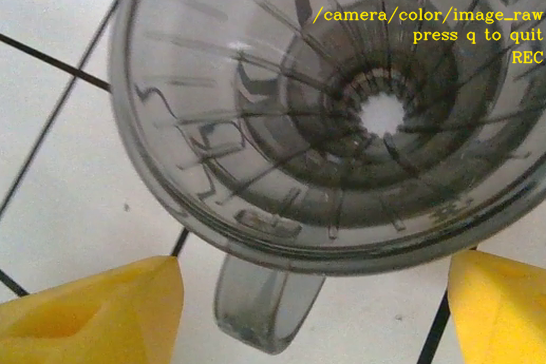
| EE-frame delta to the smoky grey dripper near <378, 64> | 2.5 centimeters to the right, 2.2 centimeters up, 8.1 centimeters forward |
